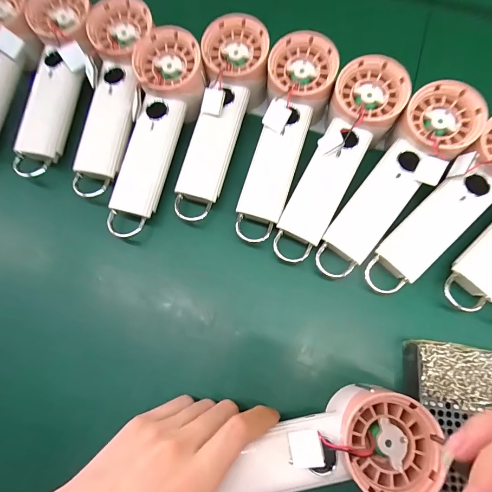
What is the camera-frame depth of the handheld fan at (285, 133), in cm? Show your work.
Opposite edges: (309, 30), (264, 241)
Real size across the line of sight: about 20.1 cm
Size in pixels = sqrt((309 - 264)^2 + (241 - 30)^2) = 216 px
Focal length: about 320 px
Depth = focal length * real size / size in pixels = 320 * 20.1 / 216 = 29.8 cm
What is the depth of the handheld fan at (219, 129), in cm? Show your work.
Opposite edges: (238, 13), (201, 220)
Real size across the line of sight: about 20.3 cm
Size in pixels = sqrt((238 - 201)^2 + (220 - 13)^2) = 210 px
Depth = focal length * real size / size in pixels = 320 * 20.3 / 210 = 30.9 cm
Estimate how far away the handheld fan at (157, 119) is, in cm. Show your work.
Opposite edges: (169, 25), (136, 235)
Real size across the line of sight: about 20.3 cm
Size in pixels = sqrt((169 - 136)^2 + (235 - 25)^2) = 213 px
Depth = focal length * real size / size in pixels = 320 * 20.3 / 213 = 30.5 cm
